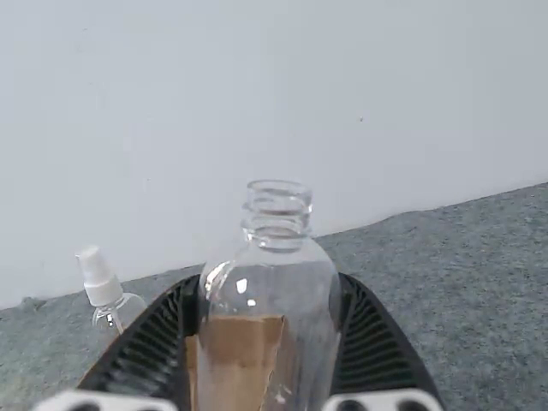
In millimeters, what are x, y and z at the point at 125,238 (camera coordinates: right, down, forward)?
(-202, 42, 499)

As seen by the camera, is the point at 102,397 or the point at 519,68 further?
the point at 519,68

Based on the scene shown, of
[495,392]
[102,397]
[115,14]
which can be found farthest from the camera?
[115,14]

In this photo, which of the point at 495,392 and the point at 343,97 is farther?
the point at 343,97

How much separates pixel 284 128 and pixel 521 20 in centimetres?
26.4

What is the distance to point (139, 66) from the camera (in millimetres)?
395

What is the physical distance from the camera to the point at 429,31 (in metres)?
0.39

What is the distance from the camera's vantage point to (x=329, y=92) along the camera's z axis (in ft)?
1.36

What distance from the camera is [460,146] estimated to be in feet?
1.47

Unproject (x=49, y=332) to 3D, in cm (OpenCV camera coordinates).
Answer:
(-29.0, 15.8, 48.2)

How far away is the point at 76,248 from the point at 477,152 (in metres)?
0.51

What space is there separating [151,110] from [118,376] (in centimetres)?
37.8

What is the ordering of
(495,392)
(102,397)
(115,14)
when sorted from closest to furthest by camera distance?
(102,397)
(495,392)
(115,14)

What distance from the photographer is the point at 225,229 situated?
497 millimetres

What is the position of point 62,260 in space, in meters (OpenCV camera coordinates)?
(-0.291, 0.072, 0.514)

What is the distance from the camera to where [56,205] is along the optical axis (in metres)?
0.47

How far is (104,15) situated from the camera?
373 mm

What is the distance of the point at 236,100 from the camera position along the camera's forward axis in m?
0.41

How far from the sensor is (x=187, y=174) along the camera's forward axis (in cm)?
45.7

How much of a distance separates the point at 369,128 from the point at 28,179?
1.305ft

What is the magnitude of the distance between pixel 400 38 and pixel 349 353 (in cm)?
37.9

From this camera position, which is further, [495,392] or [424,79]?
[424,79]

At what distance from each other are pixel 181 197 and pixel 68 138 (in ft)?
0.45
